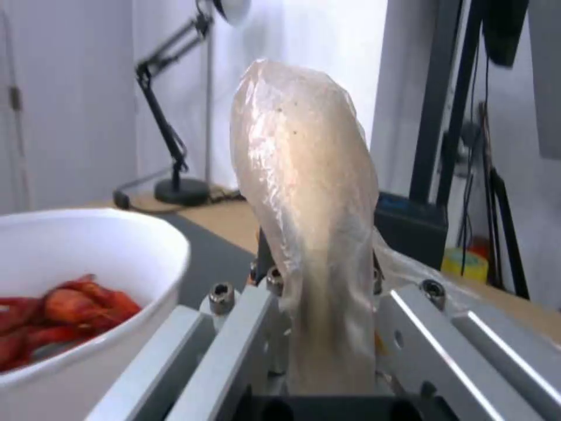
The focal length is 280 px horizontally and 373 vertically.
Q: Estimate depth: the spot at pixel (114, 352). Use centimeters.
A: It's about 17.7 cm away.
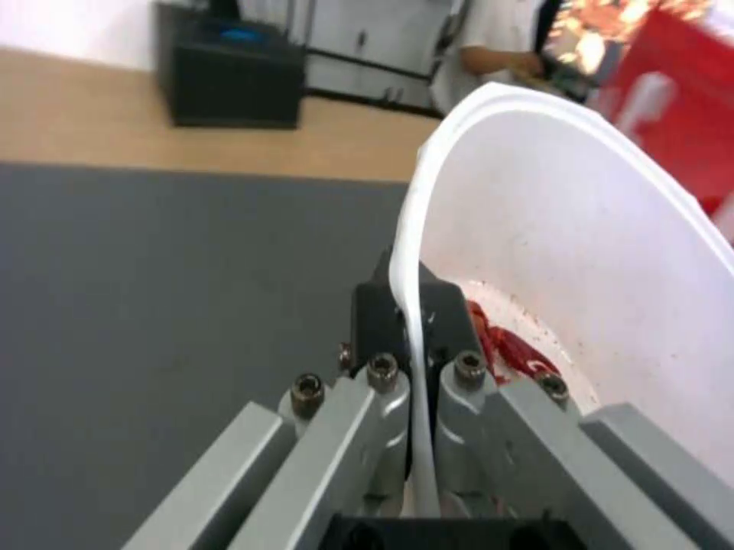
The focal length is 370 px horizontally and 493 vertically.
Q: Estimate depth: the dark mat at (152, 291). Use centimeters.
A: It's about 32.8 cm away.
